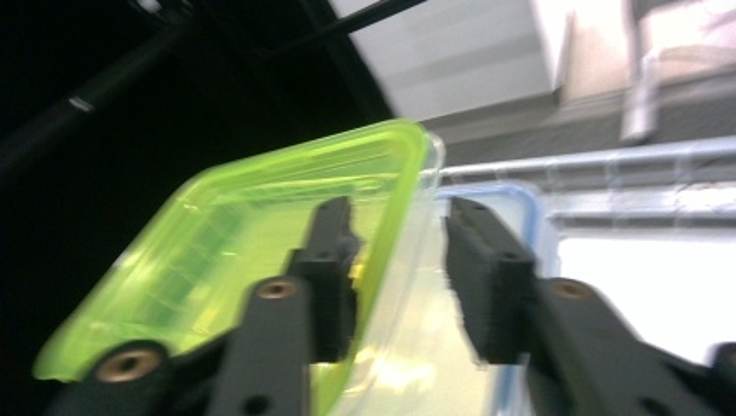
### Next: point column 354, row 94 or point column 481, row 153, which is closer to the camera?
Point column 354, row 94

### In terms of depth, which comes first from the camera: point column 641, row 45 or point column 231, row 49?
Point column 231, row 49

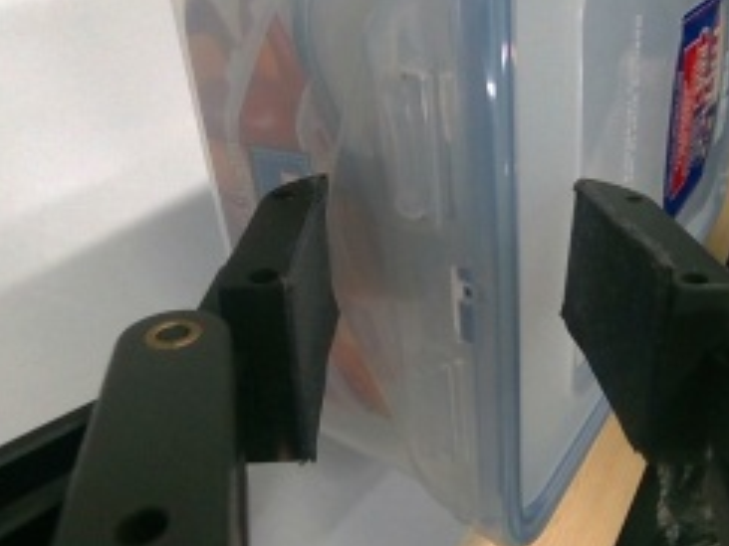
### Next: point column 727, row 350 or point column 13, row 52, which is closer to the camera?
Point column 727, row 350

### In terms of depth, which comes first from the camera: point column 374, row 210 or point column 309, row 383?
Point column 309, row 383

